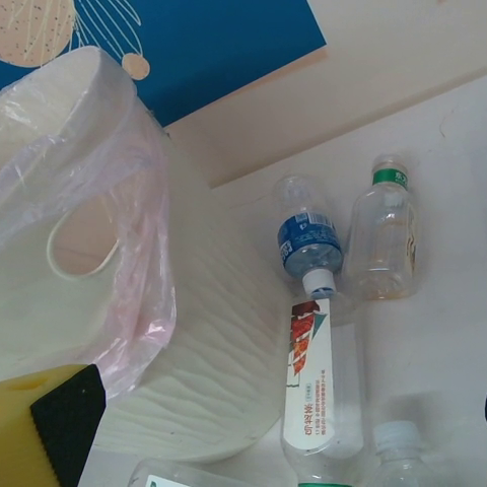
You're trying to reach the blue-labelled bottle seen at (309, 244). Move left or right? right
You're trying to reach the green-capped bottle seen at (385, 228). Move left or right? right
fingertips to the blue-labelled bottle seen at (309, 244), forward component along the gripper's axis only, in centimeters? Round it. 29
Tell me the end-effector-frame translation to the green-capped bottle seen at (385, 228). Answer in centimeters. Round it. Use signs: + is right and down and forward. +9, +9, +28
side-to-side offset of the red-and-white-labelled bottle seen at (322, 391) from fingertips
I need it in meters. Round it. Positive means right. +0.02
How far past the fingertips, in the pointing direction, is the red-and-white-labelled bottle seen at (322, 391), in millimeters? 149
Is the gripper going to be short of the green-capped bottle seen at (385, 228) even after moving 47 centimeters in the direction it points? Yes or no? no
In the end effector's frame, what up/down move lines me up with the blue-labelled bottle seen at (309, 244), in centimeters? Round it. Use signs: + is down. +11
